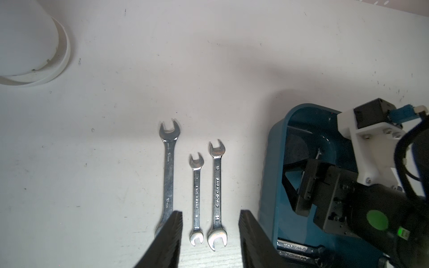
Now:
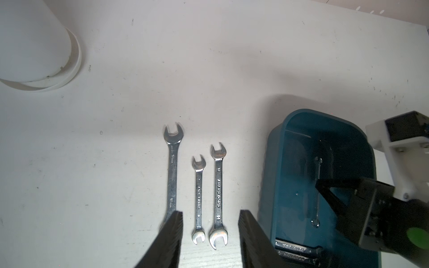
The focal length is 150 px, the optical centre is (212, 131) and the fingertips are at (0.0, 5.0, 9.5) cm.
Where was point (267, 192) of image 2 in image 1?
[268, 190]
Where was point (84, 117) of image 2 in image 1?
[74, 113]
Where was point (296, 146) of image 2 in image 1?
[298, 142]
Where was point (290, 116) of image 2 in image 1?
[292, 111]
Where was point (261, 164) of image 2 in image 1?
[261, 161]
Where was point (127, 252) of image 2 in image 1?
[121, 255]
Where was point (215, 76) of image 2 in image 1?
[213, 70]
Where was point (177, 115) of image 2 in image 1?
[174, 111]
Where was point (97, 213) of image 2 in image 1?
[90, 215]
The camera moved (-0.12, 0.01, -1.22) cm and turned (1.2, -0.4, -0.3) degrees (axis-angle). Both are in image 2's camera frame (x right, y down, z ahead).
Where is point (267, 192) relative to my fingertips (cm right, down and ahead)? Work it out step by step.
In image 1: (268, 190)
Lens distortion: small
Without the rotation = (268, 190) rotated by (-1.2, 0.4, 0.3) degrees = (269, 194)
Shift in x = 269 - 267 = 2 px, too small to triangulate
Depth by eye ≈ 23.5 cm
Right of the camera ≈ 8.6 cm
Down from the camera ≈ 8.9 cm
Offset = (right, down, depth) - fingertips = (8.6, 8.9, 23.5) - (0.0, 5.0, 9.5) = (8.6, 3.9, 14.0) cm
Is that point where the fingertips would close? no
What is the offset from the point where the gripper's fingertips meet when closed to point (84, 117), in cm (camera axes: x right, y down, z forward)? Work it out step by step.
In image 1: (74, 113)
Lens distortion: small
Without the rotation = (74, 113) rotated by (-1.2, 0.4, 0.3) degrees = (76, 116)
Shift in x = 76 - 84 = -8 px, too small to triangulate
Depth by eye ≈ 24.2 cm
Right of the camera ≈ -20.6 cm
Down from the camera ≈ -2.1 cm
Offset = (right, down, depth) - fingertips = (-20.6, -2.1, 24.2) - (0.0, 5.0, 9.5) = (-20.6, -7.1, 14.7) cm
Is that point where the fingertips would close? no
